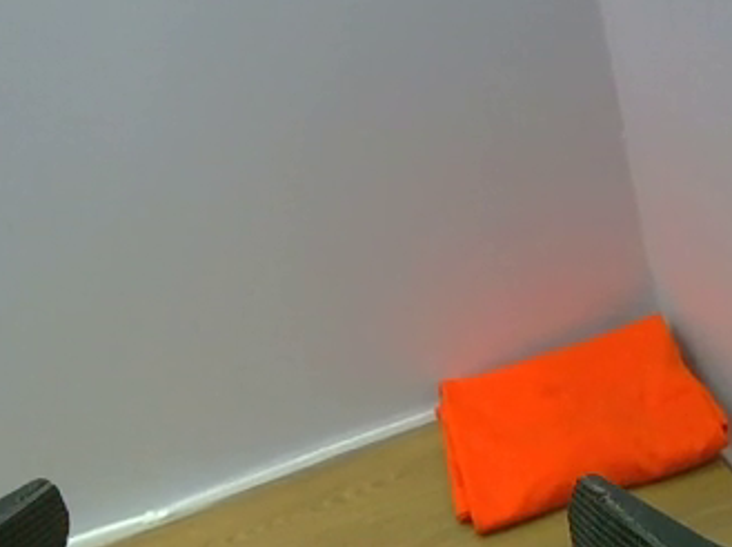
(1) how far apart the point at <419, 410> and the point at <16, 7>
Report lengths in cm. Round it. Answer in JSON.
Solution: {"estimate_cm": 51}
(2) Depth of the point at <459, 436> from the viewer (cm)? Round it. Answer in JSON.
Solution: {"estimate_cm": 79}
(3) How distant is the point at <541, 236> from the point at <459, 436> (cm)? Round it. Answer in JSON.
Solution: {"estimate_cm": 21}
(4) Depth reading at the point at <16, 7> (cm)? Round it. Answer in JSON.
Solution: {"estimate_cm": 70}
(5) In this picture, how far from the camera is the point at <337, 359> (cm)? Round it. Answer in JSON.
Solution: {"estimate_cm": 86}
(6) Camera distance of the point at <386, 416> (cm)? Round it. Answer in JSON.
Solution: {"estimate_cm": 89}
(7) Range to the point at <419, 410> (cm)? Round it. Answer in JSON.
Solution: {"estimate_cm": 89}
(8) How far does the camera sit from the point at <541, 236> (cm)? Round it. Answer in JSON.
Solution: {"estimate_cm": 84}
